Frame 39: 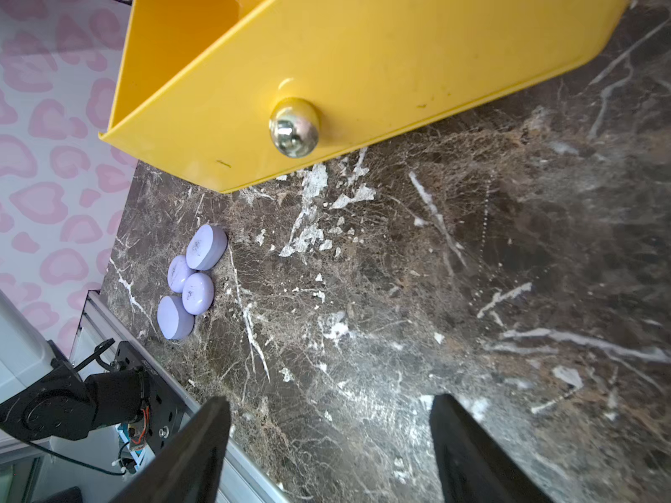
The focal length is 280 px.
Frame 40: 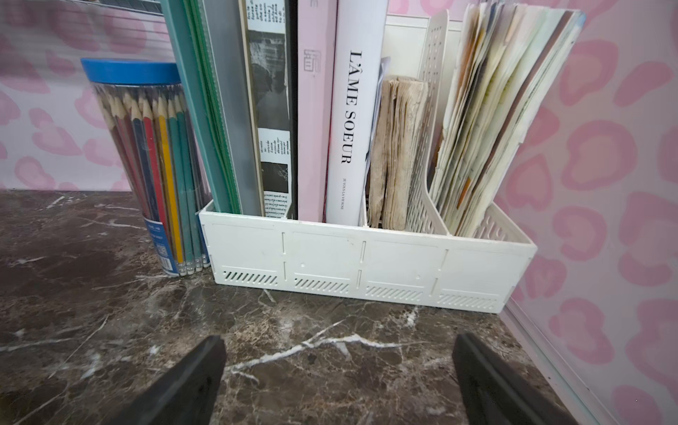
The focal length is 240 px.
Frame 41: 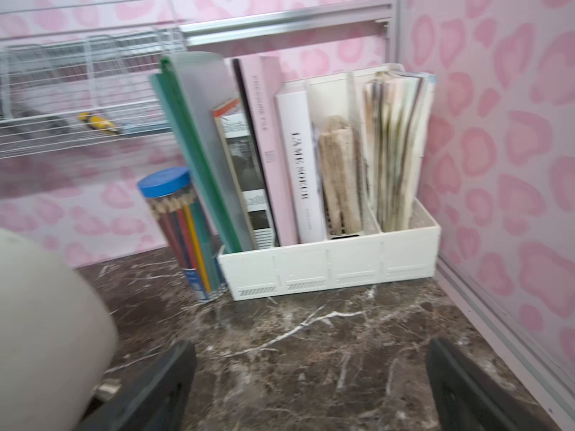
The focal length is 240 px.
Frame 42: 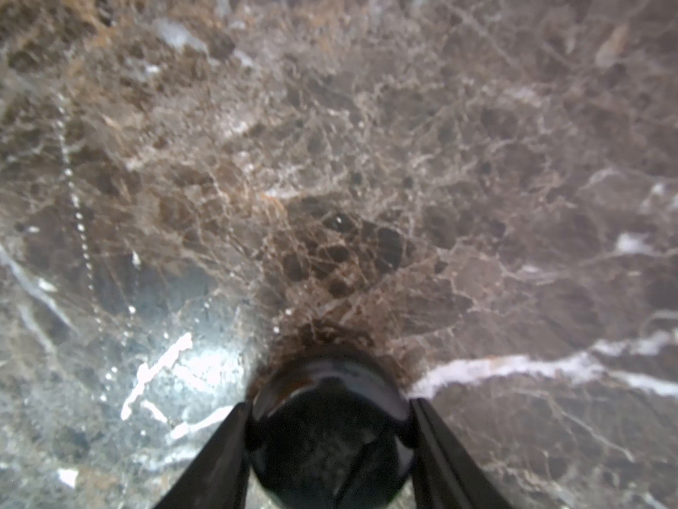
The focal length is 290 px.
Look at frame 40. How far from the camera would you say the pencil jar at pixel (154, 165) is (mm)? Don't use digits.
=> two hundred eighteen millimetres
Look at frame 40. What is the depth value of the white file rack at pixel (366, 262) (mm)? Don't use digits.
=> two hundred forty-seven millimetres
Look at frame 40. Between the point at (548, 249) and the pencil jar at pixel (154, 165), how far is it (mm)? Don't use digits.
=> four hundred sixty-one millimetres
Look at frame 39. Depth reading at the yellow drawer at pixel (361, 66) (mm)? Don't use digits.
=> one hundred five millimetres
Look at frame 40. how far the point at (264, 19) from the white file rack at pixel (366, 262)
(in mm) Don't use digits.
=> two hundred twenty-five millimetres
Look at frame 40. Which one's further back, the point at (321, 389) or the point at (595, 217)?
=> the point at (595, 217)
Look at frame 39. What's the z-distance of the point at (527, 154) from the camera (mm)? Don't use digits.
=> two hundred millimetres
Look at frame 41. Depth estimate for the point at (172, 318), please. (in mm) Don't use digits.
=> four hundred twelve millimetres
